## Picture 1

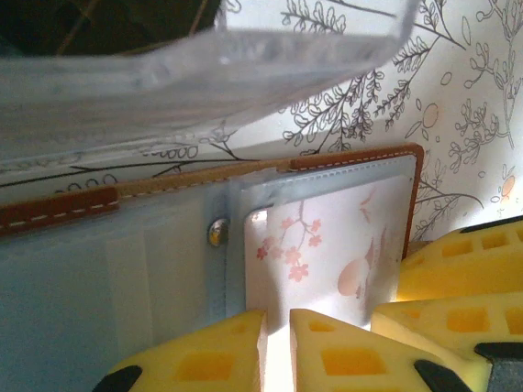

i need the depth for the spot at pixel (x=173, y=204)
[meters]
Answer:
Roughly 0.072 meters.
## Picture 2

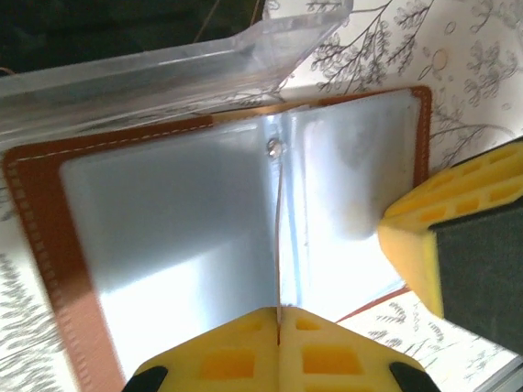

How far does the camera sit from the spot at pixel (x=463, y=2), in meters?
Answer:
The depth is 0.152 meters.
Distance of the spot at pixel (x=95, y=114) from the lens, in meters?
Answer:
It's roughly 0.106 meters from the lens.
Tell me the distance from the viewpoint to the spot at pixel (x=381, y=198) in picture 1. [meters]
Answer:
Somewhere near 0.107 meters.
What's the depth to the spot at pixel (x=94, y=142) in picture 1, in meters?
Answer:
0.067 meters or so.
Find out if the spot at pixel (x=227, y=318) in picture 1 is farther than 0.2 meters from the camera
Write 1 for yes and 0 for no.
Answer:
0
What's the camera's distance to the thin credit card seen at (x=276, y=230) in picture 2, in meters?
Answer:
Looks like 0.136 meters.
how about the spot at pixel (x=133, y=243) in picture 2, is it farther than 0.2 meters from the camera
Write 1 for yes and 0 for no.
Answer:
0
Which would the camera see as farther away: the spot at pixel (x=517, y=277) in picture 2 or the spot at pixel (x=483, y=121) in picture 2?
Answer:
The spot at pixel (x=483, y=121) in picture 2 is further away.
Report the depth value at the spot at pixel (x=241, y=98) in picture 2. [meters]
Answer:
Approximately 0.123 meters.
